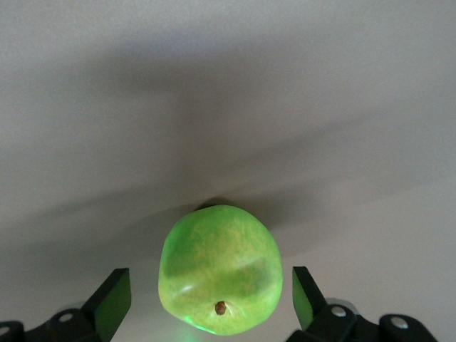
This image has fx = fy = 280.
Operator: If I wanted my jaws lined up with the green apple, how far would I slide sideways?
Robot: Approximately 0.6 cm right.
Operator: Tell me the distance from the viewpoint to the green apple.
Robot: It's about 15.9 cm away.
